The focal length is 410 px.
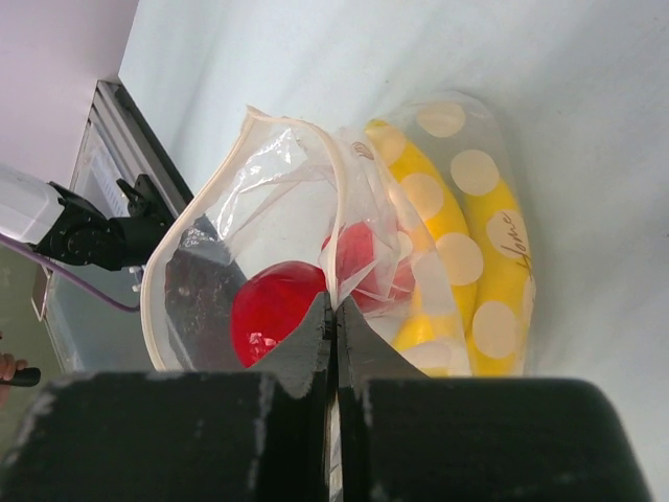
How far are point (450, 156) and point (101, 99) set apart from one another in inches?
24.79

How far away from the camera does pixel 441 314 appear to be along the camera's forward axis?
0.20m

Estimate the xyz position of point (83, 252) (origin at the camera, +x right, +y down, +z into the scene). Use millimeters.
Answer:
(-277, -2, 437)

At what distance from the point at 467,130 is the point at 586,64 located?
0.245ft

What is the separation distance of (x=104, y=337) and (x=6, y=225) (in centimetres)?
38.5

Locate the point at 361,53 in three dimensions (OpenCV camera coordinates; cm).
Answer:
(1.8, -16.6, 33.6)

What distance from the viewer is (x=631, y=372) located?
0.764 feet

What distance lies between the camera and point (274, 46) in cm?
39.9

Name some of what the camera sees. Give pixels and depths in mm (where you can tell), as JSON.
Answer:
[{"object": "whitish zipper", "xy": [333, 160]}, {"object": "red round fruit", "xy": [274, 309]}, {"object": "yellow banana", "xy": [491, 251], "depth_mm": 237}]

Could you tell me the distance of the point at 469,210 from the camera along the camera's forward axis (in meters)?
0.24

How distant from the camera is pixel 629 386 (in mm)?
234

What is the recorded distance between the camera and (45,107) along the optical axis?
623 mm

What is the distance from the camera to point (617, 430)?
0.03 meters

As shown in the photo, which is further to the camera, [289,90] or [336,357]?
[289,90]

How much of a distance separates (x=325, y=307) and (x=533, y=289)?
0.17 meters

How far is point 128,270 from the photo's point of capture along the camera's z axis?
623 millimetres

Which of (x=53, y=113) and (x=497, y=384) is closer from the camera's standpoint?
(x=497, y=384)

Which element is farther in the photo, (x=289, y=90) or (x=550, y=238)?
(x=289, y=90)
